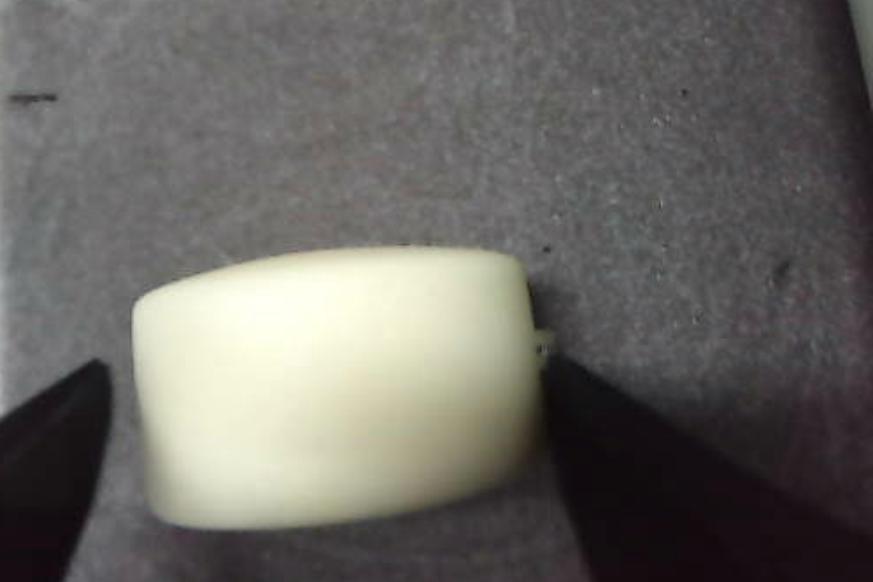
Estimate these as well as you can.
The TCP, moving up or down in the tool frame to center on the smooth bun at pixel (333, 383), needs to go 1.3 cm up.
